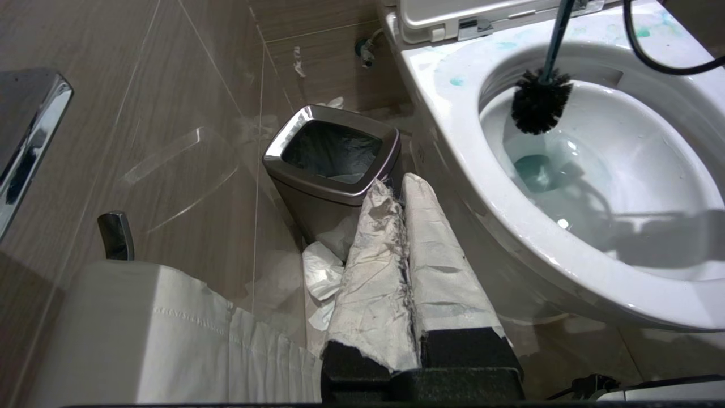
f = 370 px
How far away from the viewer does the bin @ (x=331, y=165) sit? Give it in metres.
0.771 m
How far is the bowl @ (x=452, y=148) located from the bin @ (x=331, y=165)? Give it in metres.
0.354 m
Looking at this photo, what's the depth of the bowl @ (x=452, y=148)? Give it in metres.
0.467 m
What's the distance to pixel (x=643, y=156) from the camera position? Give it in metres.
0.536 m
What is the direct line distance between pixel (x=639, y=289) and pixel (x=513, y=217)? Give it in metres.
0.126 m
